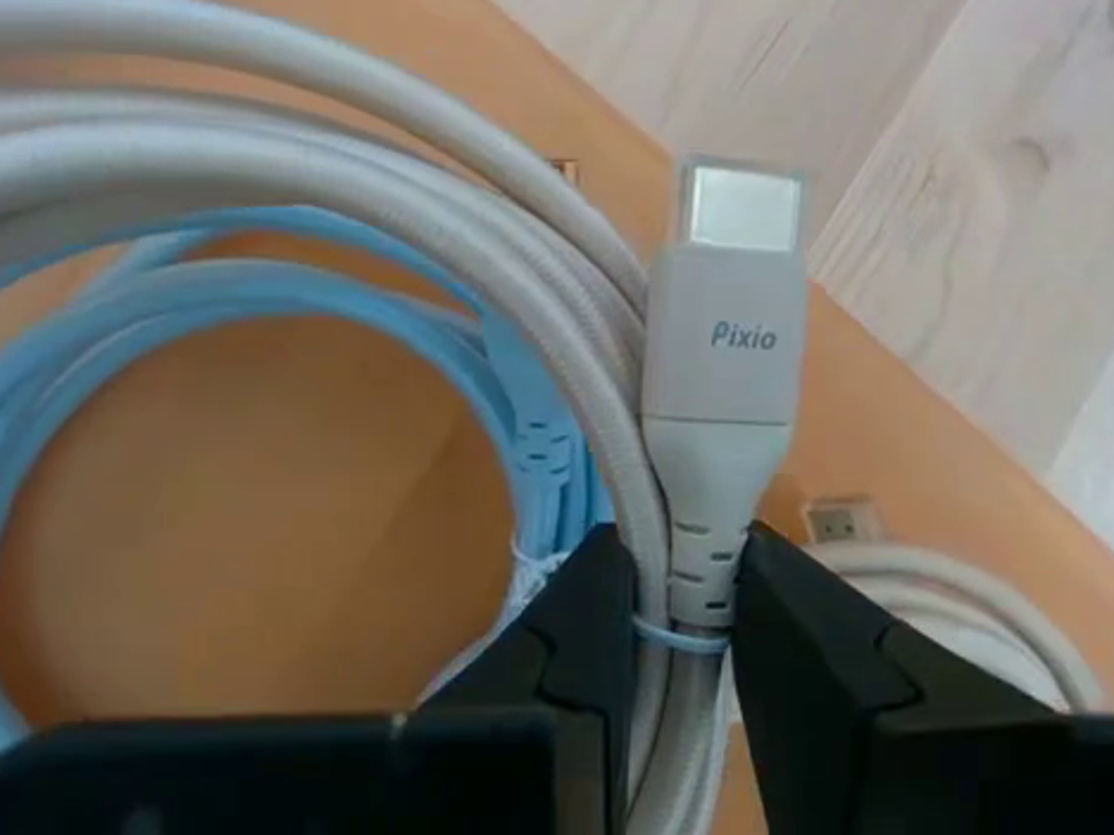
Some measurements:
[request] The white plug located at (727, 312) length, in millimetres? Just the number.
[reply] 56
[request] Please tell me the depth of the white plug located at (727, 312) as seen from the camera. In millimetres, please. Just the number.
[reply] 93
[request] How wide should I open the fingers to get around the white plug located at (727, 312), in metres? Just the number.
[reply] 0.019
